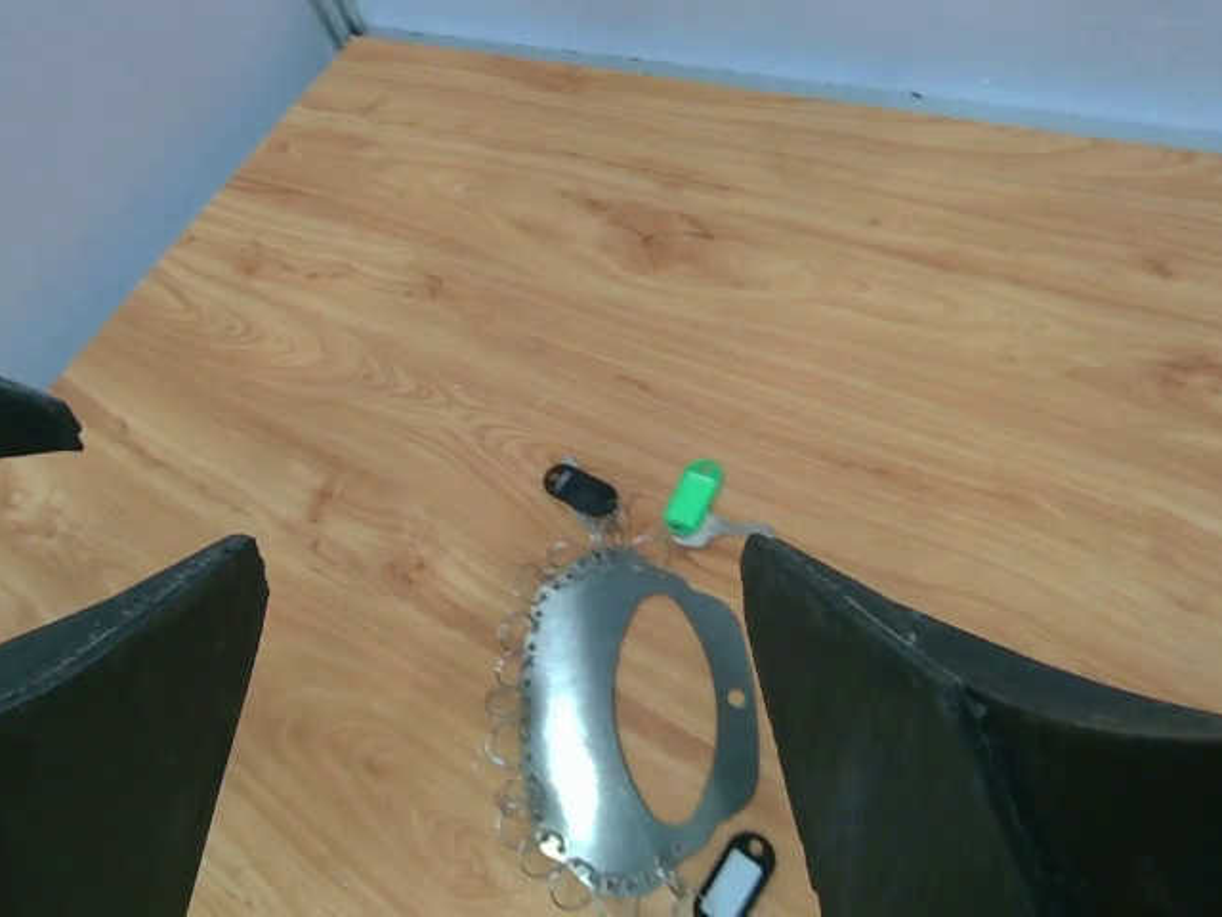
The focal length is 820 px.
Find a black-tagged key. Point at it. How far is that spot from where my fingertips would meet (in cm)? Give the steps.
Where the fingertips would meet: at (474, 553), depth ≈ 14.9 cm
Black-tagged key: at (573, 486), depth ≈ 48.2 cm
Ahead = object depth - fingertip depth = 48.2 - 14.9 = 33.3 cm
Right of the fingertips ≈ 4.5 cm
Down from the fingertips ≈ 0.1 cm
Total distance = sqrt(ahead^2 + right^2 + down^2) = sqrt(33.3^2 + 4.5^2 + 0.1^2) = 33.6 cm
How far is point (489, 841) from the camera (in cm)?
40.4
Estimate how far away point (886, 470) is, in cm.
43.2
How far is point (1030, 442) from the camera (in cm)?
41.5
